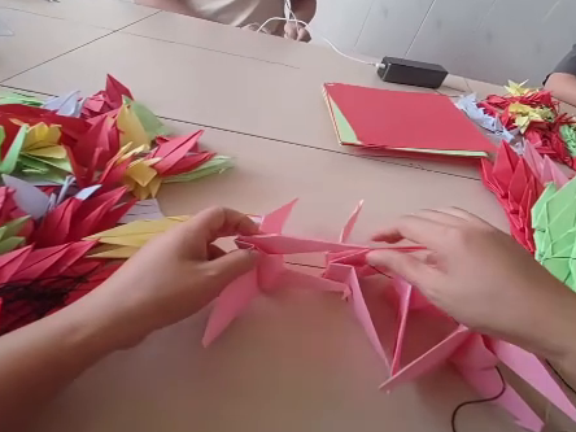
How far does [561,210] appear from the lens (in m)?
0.430

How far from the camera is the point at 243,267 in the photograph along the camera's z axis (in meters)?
0.292

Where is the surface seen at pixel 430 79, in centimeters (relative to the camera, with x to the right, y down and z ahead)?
(28.6, -36.3, 75.4)

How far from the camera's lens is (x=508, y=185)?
0.485 meters

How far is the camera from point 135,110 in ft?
1.527

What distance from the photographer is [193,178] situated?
0.438 metres

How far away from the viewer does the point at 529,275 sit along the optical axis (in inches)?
8.61

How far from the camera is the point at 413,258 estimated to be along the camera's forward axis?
25.9cm

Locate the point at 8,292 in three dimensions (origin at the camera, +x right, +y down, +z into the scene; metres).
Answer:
(-0.172, 0.060, 0.288)

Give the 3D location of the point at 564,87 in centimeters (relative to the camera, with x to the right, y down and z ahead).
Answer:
(65.8, -39.8, 85.6)

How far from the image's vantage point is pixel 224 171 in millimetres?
448

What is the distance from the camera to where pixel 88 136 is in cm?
42.1
